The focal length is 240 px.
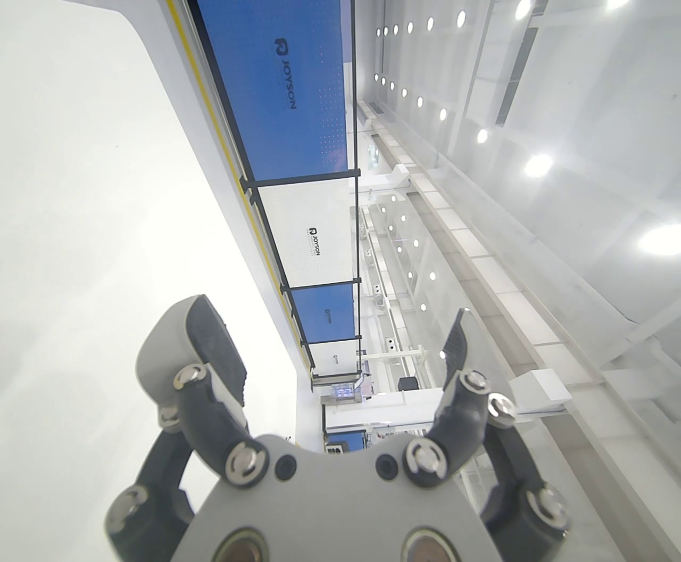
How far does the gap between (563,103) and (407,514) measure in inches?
168.64

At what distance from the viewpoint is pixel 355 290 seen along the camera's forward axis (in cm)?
225.5

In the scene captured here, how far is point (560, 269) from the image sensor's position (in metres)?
3.072

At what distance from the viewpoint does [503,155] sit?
11.620ft

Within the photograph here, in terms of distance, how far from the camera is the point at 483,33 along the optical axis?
350.1cm

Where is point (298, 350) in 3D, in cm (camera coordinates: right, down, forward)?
(-41.2, 81.4, 287.5)

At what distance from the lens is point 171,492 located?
0.231 ft

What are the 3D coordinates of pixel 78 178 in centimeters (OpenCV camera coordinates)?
(-20.0, -8.4, 18.7)

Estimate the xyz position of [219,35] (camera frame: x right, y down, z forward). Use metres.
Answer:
(-0.556, -1.225, 1.169)

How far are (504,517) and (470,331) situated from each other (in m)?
0.057

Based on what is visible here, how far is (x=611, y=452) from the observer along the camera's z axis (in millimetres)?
2314

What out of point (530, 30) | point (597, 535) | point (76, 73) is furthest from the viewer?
point (530, 30)

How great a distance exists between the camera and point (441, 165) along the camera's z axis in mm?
4885

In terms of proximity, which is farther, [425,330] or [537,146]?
[425,330]

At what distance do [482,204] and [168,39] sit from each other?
4.460 metres

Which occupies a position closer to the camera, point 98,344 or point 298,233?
point 98,344

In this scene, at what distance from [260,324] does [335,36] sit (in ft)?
4.639

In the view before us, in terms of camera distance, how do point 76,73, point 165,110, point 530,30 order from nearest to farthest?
point 76,73
point 165,110
point 530,30

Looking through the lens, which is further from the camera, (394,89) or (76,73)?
(394,89)

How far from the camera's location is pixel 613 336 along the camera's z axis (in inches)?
103.58

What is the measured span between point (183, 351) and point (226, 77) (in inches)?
67.76

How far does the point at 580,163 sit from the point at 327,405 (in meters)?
4.420

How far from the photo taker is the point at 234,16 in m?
1.124
